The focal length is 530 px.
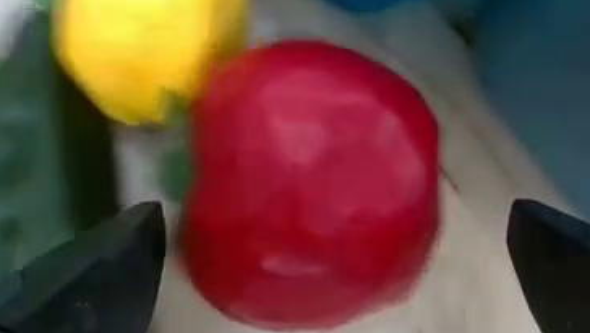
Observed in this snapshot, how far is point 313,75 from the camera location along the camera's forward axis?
106mm

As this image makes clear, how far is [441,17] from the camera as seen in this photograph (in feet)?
0.562

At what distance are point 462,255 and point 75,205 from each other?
115mm

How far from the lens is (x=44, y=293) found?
0.067 metres

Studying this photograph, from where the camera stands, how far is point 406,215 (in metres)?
0.105

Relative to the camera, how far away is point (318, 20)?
0.166 metres

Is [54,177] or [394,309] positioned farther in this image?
[394,309]

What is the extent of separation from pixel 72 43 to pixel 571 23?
0.110m

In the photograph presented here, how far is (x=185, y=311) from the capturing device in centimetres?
15.5

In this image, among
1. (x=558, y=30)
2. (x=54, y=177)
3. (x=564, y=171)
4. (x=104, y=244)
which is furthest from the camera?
(x=564, y=171)

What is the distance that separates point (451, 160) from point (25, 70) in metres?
0.126

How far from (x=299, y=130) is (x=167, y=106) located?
0.125ft

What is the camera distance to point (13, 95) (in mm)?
129

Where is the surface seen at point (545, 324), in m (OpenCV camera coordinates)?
(0.045, 0.028, 0.095)

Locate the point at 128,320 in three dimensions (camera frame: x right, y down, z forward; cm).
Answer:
(-2.7, 2.5, 8.8)

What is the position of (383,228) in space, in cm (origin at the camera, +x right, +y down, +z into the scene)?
(1.7, 1.2, 10.3)

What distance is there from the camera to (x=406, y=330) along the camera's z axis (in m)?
0.164

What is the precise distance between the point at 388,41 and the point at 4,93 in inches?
4.42

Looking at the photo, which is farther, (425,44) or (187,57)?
(425,44)

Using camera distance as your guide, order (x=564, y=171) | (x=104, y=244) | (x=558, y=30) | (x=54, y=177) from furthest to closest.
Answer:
1. (x=564, y=171)
2. (x=54, y=177)
3. (x=558, y=30)
4. (x=104, y=244)

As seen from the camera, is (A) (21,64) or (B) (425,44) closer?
(A) (21,64)

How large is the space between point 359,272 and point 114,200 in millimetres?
74

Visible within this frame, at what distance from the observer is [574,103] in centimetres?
12.2
